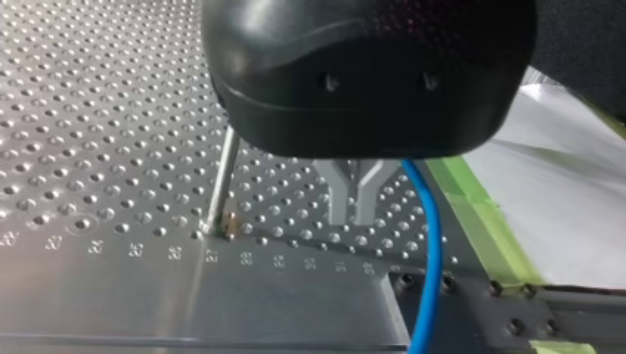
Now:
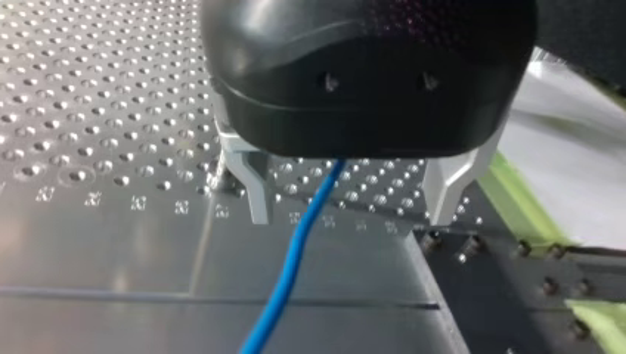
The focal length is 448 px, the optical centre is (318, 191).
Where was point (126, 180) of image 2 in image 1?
[126, 227]
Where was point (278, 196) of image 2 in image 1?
[264, 240]
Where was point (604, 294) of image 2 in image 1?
[571, 333]
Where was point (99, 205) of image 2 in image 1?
[100, 253]
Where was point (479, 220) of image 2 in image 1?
[454, 260]
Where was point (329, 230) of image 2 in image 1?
[310, 273]
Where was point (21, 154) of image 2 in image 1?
[34, 203]
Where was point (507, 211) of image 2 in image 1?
[483, 250]
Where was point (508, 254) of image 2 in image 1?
[479, 295]
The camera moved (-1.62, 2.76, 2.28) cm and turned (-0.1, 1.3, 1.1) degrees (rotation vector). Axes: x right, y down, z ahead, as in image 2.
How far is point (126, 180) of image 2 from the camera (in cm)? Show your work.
Same point in image 1: (126, 227)
Lens distortion: small
With the camera's turn undone = (126, 227) rotated by (0.1, -1.3, -1.1) degrees = (115, 230)
Disparity in y = 230 - 180 = 50 px
Pixels from centre = 230 - 191 = 39 px
Depth = (focal length · move down - pixels from centre · move ahead) / disparity = (448 · 2.76 - 39 · 2.28) / 50 = (1236.48 - 88.92) / 50 = 1147.56 / 50 = 23.0 cm
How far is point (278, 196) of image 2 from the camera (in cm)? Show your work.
Same point in image 1: (264, 240)
Lens distortion: small
With the camera's turn undone = (264, 240) rotated by (0.1, -1.3, -1.1) degrees = (255, 240)
Disparity in y = 240 - 196 = 44 px
Pixels from centre = 240 - 191 = 49 px
Depth = (focal length · move down - pixels from centre · move ahead) / disparity = (448 · 2.76 - 49 · 2.28) / 44 = (1236.48 - 111.72) / 44 = 1124.76 / 44 = 25.6 cm
